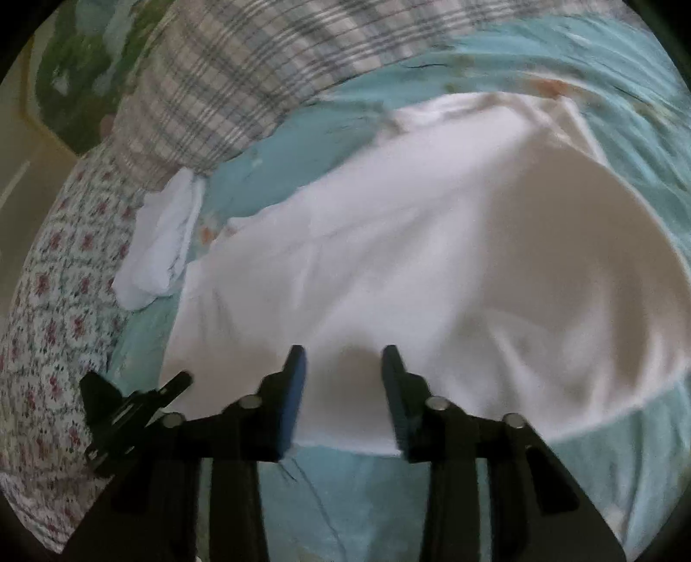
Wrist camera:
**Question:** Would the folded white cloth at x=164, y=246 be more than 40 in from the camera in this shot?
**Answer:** No.

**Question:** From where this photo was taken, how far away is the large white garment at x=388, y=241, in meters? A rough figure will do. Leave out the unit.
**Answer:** 0.17

